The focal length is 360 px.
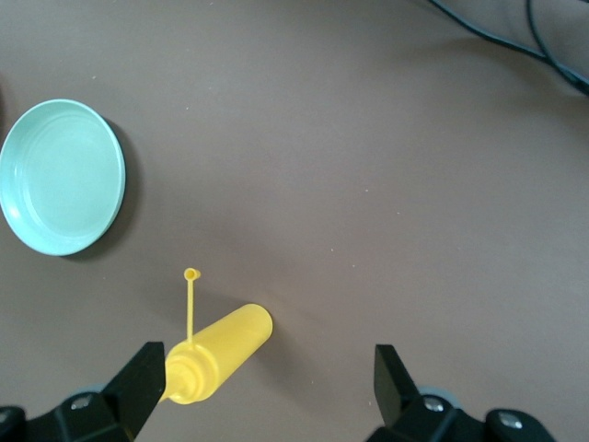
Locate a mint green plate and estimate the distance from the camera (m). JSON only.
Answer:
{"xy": [61, 175], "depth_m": 0.474}

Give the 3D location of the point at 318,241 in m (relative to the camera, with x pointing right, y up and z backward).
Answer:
(0.024, -0.021, -0.391)

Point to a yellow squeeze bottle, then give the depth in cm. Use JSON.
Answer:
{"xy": [219, 355], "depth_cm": 28.4}

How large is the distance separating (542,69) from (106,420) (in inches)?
16.68

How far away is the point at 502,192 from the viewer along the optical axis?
345 mm

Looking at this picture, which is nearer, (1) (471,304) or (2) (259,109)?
(1) (471,304)

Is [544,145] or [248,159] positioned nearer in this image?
[544,145]

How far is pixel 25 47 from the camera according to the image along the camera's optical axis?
0.494 metres

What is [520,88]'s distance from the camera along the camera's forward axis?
1.118ft

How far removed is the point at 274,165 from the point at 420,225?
0.170 metres

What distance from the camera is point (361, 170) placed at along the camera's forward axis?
379 millimetres

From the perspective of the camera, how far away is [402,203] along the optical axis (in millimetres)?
368

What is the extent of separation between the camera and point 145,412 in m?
0.131

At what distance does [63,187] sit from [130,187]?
0.103 meters

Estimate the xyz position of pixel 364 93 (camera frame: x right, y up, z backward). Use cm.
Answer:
(7.2, 13.7, -37.8)

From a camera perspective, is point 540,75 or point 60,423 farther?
point 540,75

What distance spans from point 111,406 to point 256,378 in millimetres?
322

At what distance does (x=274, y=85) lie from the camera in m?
0.403

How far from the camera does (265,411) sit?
408 millimetres
